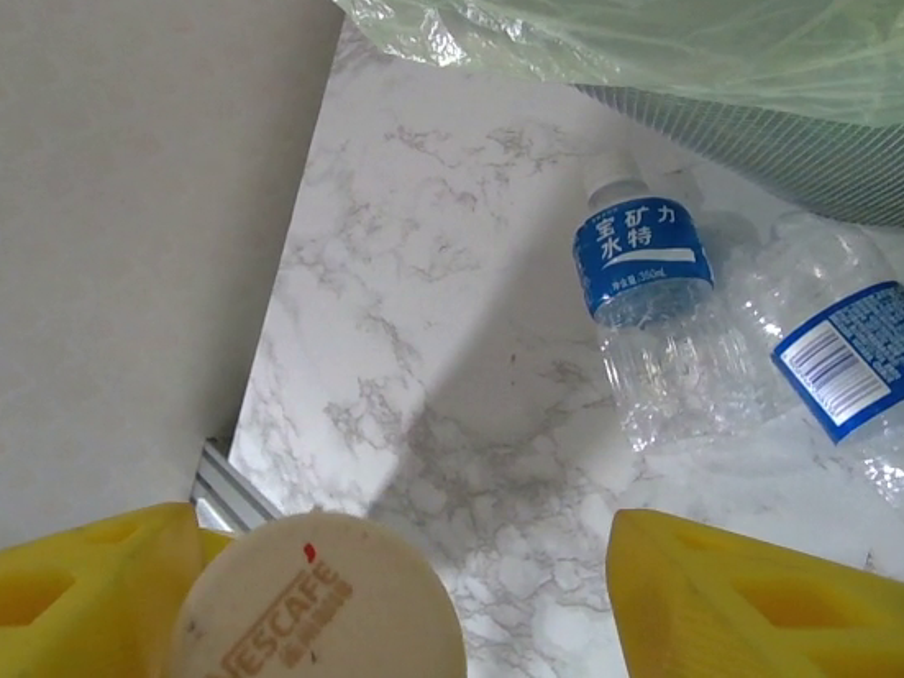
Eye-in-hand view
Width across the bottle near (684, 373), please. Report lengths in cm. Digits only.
5.9
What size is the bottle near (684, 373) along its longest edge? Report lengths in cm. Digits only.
15.9
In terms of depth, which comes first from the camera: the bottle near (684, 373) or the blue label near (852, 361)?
blue label
